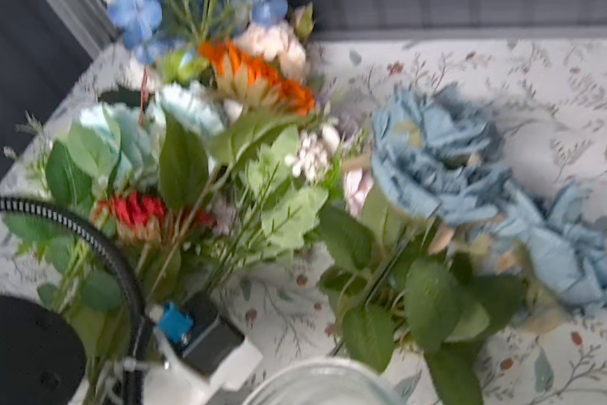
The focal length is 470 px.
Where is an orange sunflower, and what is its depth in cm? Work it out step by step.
Location: (250, 78)
Edge pixels: (200, 53), (309, 112)
Size in the image = √((309 − 200)² + (112 − 53)²) = 124 px
Actual size ≈ 9.5 cm
Distance from the camera = focal length × actual size ÷ size in the image = 470 × 9.5 ÷ 124 = 36.0 cm
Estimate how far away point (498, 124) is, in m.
0.439
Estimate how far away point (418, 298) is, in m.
0.268
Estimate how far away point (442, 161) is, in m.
0.302
